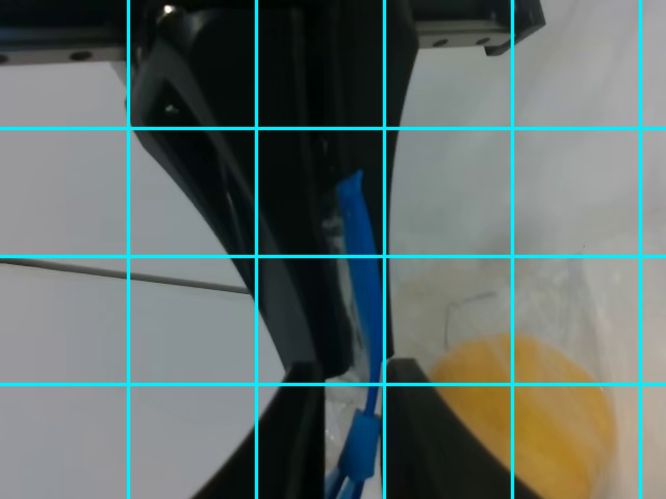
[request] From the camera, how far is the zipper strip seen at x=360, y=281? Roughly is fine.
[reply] 0.11 m.
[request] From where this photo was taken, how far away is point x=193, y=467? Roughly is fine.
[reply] 0.51 m.
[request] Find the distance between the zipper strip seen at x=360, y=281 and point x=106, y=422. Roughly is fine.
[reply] 0.46 m.
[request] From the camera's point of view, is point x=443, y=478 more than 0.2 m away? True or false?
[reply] False.
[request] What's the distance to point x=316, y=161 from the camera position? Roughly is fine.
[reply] 0.11 m.
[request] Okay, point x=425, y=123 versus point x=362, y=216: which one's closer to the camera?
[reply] Point x=362, y=216.
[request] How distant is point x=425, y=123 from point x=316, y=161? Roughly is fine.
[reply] 0.29 m.
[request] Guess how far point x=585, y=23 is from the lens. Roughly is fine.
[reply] 0.29 m.
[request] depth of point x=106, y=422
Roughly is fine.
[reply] 0.51 m.
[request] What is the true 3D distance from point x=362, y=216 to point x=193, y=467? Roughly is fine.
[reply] 0.46 m.
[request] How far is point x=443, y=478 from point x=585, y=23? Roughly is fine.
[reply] 0.27 m.
